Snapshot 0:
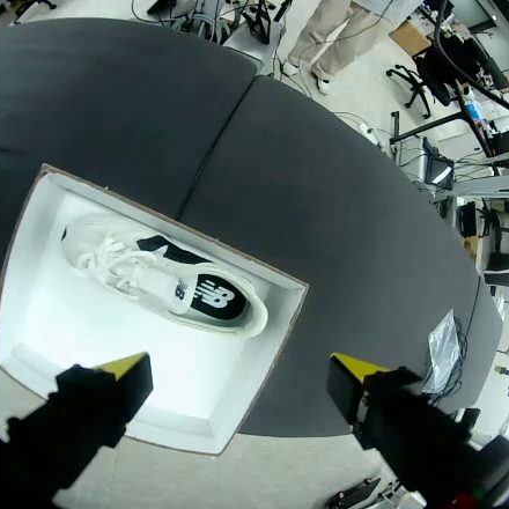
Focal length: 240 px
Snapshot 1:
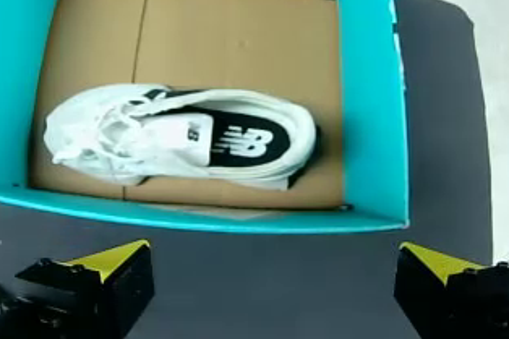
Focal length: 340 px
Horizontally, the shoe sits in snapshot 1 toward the left.
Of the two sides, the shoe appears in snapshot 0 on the left.
